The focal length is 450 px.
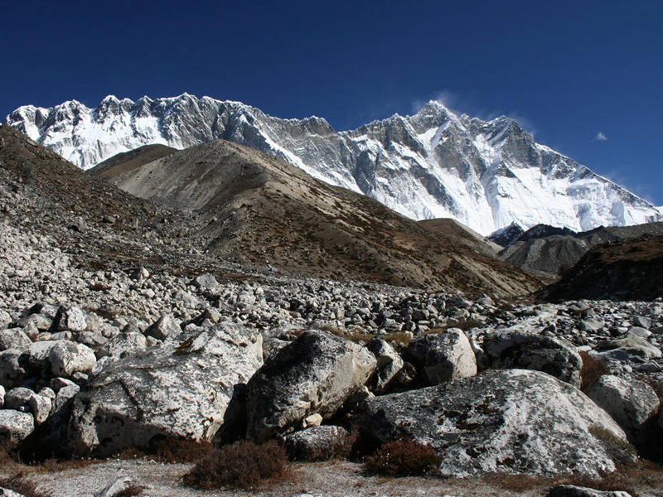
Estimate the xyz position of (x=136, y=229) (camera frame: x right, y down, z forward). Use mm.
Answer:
(-22060, -2194, 51020)

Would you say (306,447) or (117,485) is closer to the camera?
(117,485)

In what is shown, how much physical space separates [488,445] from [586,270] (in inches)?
2018

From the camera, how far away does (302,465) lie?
9109 mm

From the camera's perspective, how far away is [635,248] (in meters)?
52.0

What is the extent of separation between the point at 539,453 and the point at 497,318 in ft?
50.6

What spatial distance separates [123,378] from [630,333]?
16461 millimetres

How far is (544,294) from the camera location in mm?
52634

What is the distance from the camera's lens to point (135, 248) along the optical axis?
40828mm

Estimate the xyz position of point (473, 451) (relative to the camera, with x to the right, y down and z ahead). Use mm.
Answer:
(2657, 3805, 8435)

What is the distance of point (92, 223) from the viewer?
149 feet

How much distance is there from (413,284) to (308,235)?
63.5 feet

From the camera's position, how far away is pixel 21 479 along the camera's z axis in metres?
8.12

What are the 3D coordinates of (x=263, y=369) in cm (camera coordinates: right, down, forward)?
(-165, 293, 1089)

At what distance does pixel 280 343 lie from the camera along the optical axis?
14868 mm

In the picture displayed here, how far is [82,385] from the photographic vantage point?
11224 millimetres

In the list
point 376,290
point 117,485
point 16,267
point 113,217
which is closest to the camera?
point 117,485

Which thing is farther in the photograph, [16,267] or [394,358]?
[16,267]

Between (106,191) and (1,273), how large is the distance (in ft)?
134

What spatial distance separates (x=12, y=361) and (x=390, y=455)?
10.3 metres

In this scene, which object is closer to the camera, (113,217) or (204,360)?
(204,360)

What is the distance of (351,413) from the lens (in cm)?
1087

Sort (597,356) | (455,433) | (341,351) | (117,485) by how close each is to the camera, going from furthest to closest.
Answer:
(597,356) > (341,351) > (455,433) > (117,485)
